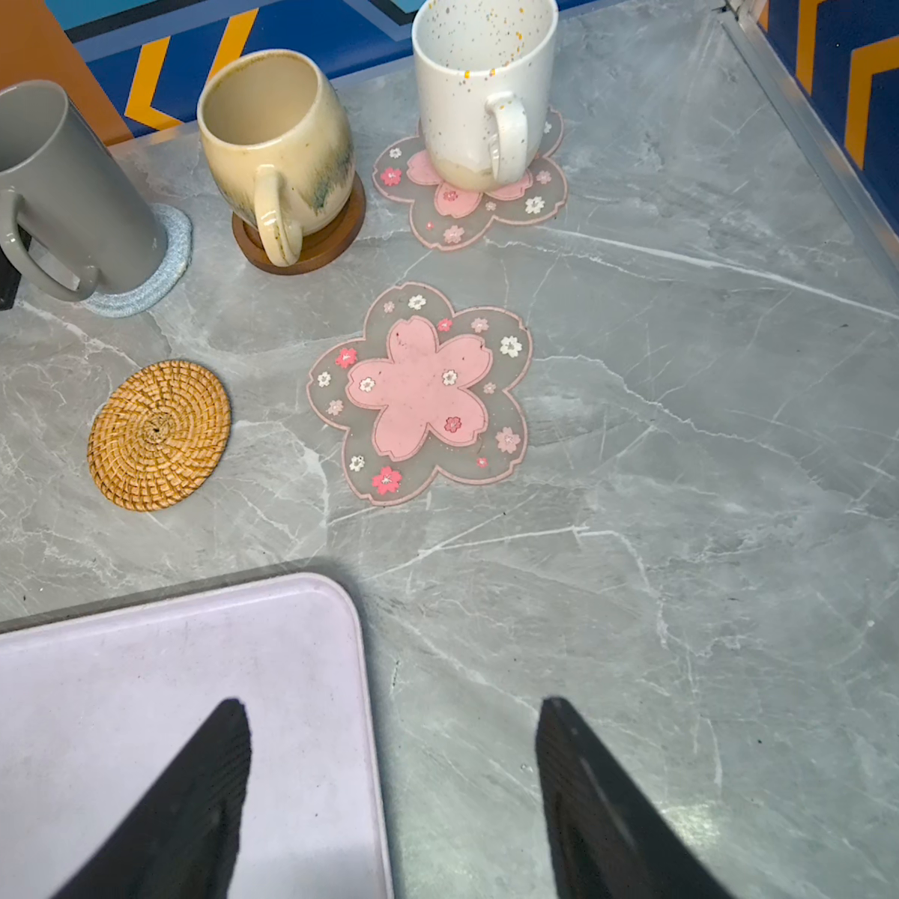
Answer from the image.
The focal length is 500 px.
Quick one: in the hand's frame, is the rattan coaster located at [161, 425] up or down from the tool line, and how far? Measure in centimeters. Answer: 6.5 centimeters down.
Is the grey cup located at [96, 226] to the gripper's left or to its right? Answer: Left.
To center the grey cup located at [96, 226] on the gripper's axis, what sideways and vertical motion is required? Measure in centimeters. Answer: 21.3 centimeters left, 5.4 centimeters up.
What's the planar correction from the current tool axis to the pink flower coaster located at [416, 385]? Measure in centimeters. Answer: 1.3 centimeters right, 3.4 centimeters down.
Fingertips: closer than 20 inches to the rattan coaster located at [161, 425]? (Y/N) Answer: Y.
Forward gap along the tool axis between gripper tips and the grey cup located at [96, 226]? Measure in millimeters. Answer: 318 millimeters.
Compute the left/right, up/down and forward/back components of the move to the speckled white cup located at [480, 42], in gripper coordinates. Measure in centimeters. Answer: 5.9 centimeters right, 16.4 centimeters up, 37.8 centimeters forward.
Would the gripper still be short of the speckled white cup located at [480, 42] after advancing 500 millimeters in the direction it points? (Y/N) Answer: N.
